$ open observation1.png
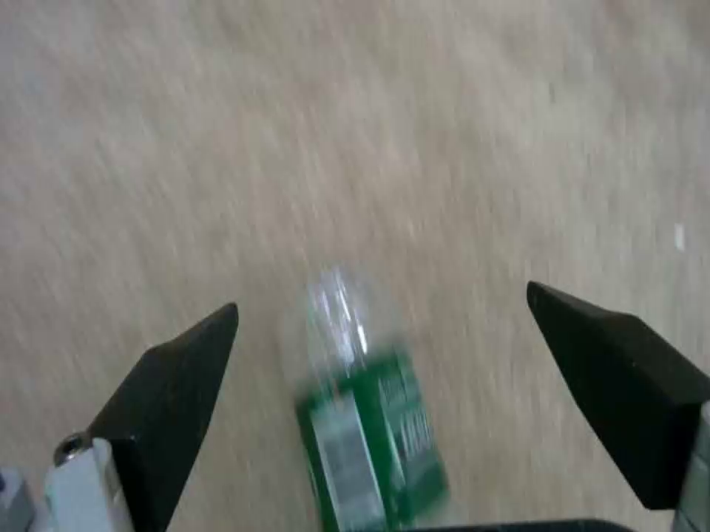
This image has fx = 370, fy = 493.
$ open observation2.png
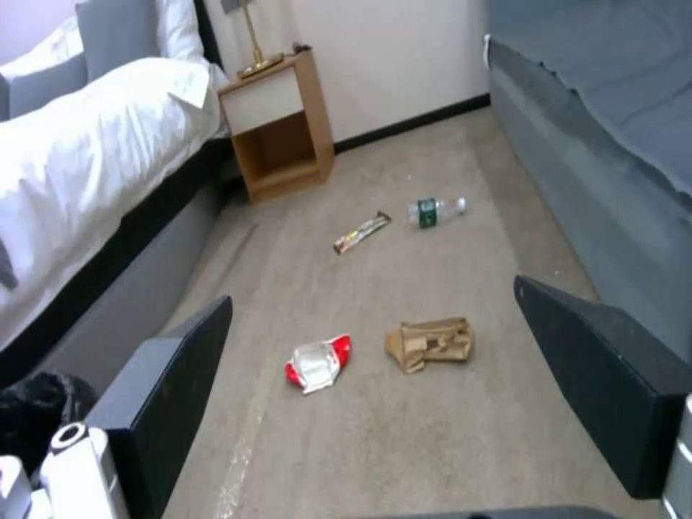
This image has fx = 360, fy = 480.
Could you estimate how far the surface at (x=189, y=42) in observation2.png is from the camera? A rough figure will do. Maybe 167 cm.
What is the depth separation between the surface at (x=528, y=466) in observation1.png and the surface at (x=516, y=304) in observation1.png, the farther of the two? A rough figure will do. Roughly 4 cm farther from the camera.
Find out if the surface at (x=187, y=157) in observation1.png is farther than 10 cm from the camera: Yep.
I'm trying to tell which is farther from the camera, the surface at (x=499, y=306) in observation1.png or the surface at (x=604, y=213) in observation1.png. The surface at (x=604, y=213) in observation1.png, it's more distant.
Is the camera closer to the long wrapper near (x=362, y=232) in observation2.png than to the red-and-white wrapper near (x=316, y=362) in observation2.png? Nope.
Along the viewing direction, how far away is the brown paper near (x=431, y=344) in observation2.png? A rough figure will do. 72 cm or so.
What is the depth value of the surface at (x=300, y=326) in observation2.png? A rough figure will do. About 95 cm.
